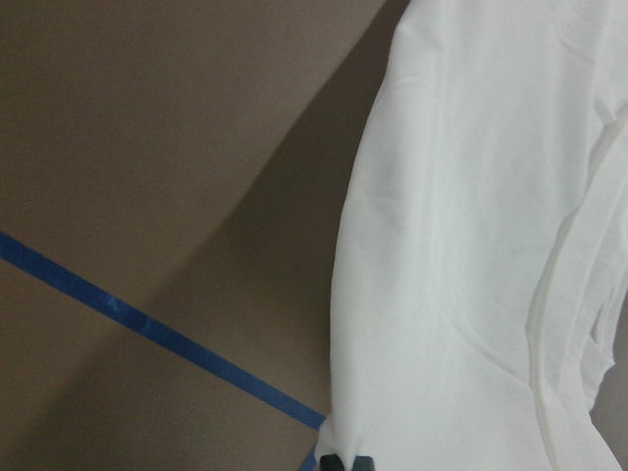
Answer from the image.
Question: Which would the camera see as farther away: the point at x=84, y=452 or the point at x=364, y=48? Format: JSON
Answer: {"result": "point at x=364, y=48"}

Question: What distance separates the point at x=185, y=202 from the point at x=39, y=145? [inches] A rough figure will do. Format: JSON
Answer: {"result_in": 3}

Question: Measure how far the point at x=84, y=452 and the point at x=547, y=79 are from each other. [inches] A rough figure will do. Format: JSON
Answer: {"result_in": 14}

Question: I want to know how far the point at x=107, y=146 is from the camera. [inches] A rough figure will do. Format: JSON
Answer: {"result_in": 8}

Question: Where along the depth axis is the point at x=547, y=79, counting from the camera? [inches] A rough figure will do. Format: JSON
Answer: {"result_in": 13}

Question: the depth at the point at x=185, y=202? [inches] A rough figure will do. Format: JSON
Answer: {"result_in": 9}

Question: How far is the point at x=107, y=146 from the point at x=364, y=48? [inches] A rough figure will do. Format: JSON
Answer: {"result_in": 6}

